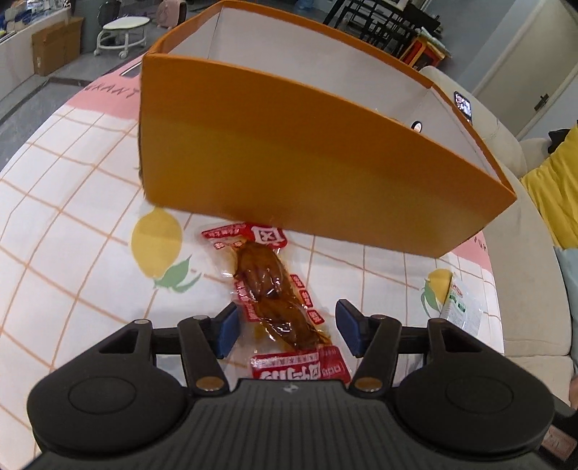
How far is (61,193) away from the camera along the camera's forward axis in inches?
5.82

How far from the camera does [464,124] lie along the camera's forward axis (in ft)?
0.776

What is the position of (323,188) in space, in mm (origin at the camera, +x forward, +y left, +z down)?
(166, -20, -33)

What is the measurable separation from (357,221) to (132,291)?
163 mm

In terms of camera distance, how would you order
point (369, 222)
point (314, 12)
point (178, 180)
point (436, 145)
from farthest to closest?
point (314, 12)
point (369, 222)
point (178, 180)
point (436, 145)

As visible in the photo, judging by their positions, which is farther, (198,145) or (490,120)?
(490,120)

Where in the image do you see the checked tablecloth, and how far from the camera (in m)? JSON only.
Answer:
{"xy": [72, 224], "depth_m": 0.143}

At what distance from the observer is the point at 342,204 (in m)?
0.181

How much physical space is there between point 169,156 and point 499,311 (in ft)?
1.357

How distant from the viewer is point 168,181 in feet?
0.511

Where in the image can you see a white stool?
[122, 32]

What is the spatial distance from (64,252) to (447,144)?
1.252 feet

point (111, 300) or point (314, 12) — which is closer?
point (111, 300)

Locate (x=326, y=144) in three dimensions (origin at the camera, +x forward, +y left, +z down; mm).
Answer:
(136, -19, -51)

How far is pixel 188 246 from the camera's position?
0.172m

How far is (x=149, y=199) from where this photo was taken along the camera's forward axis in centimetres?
16.9

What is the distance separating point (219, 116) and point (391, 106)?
0.290 m

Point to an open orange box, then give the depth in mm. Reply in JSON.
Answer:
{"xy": [289, 159], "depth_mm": 145}

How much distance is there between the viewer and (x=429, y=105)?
0.291 meters

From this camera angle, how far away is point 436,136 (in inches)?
11.18
